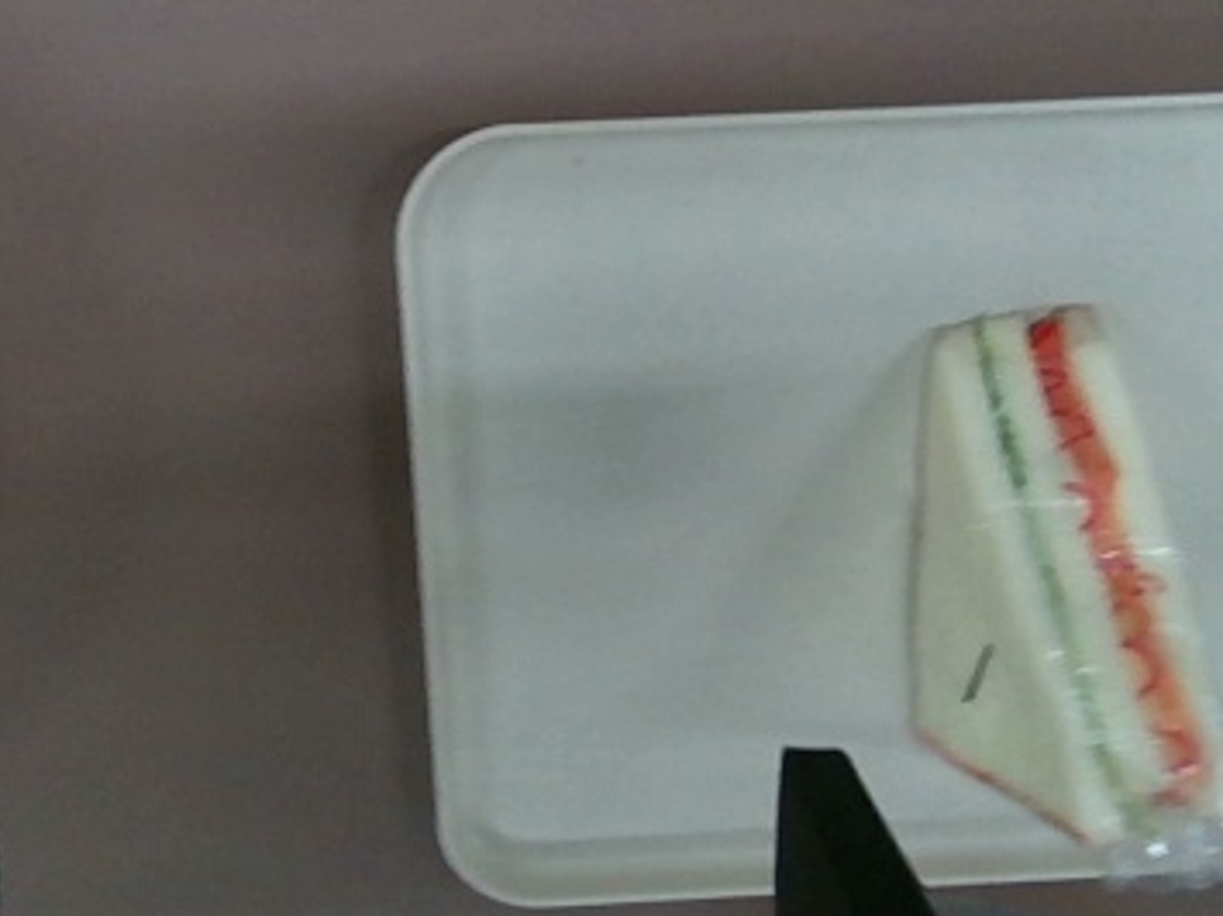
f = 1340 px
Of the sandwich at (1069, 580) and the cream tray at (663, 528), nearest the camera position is the sandwich.
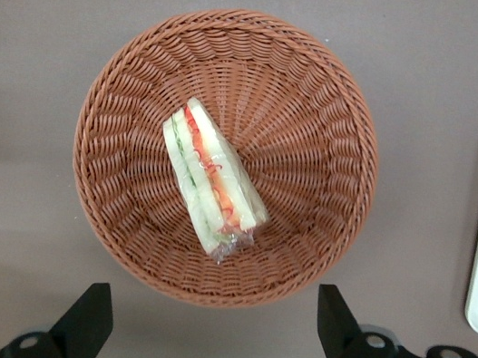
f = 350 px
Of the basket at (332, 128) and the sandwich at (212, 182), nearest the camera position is the sandwich.
